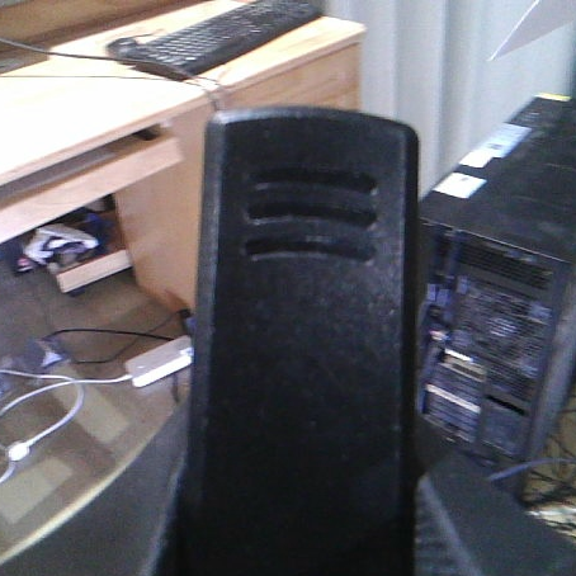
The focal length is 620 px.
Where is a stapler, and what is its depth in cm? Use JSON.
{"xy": [302, 343], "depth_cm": 9.3}
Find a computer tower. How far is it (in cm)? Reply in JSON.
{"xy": [536, 291], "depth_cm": 89.7}
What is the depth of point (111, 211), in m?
1.92
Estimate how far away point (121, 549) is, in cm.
7.1
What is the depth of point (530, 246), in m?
0.88
